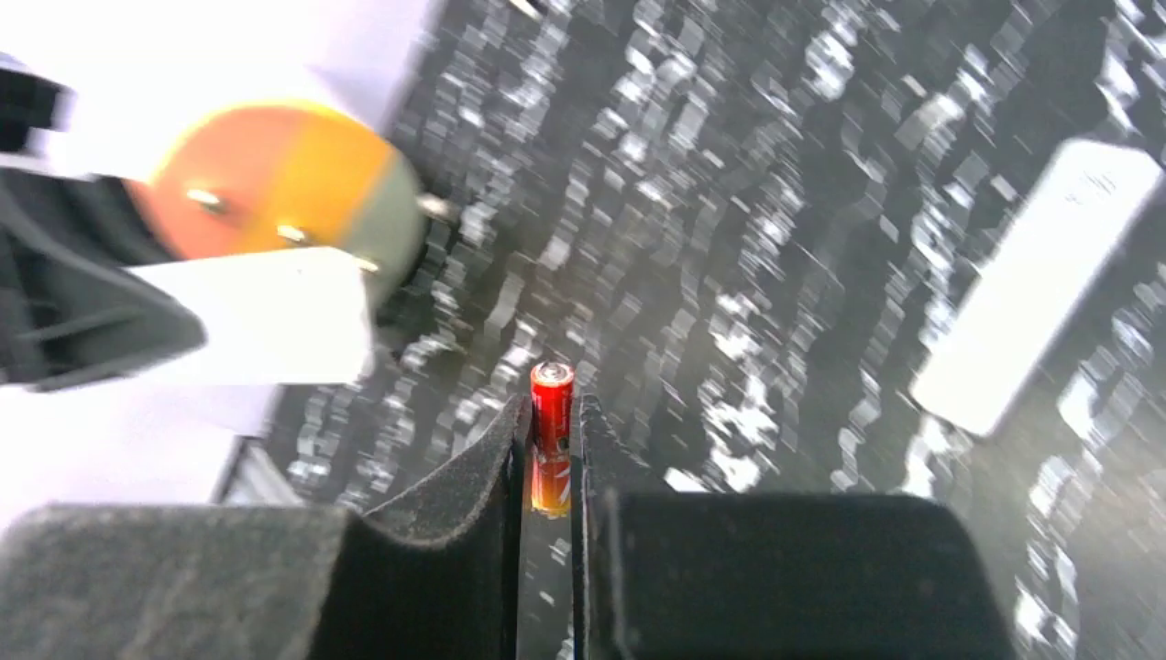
In the real world, how long is the slim white bar-shaped remote at [1099, 182]? Tell me briefly.
The longest visible dimension of the slim white bar-shaped remote at [1099, 182] is 160 mm.
Next, the distance between the slim white bar-shaped remote at [1099, 182] and the battery at [552, 377]. Tell me briefly.
From the slim white bar-shaped remote at [1099, 182] to the battery at [552, 377] it is 323 mm.
What's the distance from my viewpoint to the slim white bar-shaped remote at [1099, 182]? Tell me briefly.
The slim white bar-shaped remote at [1099, 182] lies at roughly 297 mm from the camera.
Report the depth value at the battery. Tell me briefly.
Relative to the camera, the battery sits at a depth of 138 mm.
